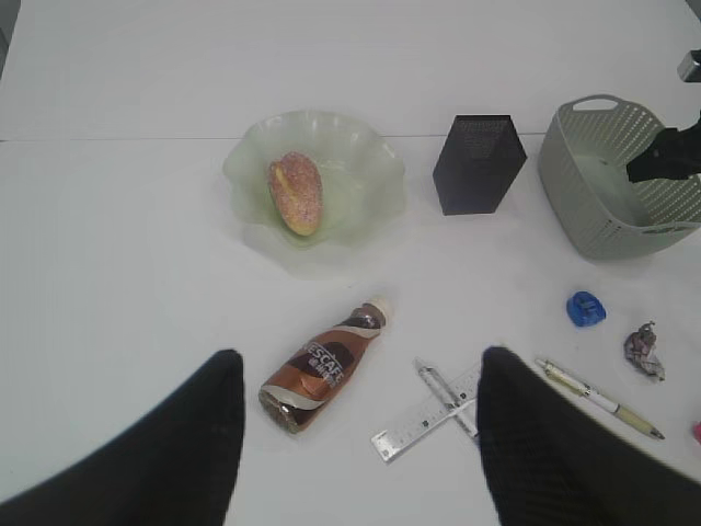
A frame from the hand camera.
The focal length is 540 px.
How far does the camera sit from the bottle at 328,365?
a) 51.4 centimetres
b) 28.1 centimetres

a

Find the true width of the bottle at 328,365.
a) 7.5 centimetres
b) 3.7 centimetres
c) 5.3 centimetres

c

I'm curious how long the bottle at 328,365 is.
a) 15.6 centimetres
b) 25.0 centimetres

a

